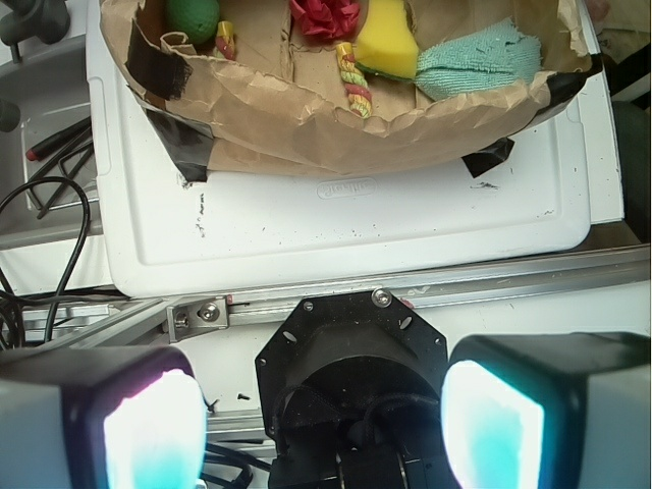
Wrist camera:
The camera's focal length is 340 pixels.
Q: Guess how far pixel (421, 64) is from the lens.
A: 0.237 metres
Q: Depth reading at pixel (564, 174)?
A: 0.270 metres
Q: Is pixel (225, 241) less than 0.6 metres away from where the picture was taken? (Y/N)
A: Y
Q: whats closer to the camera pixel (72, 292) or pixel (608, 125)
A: Pixel (608, 125)
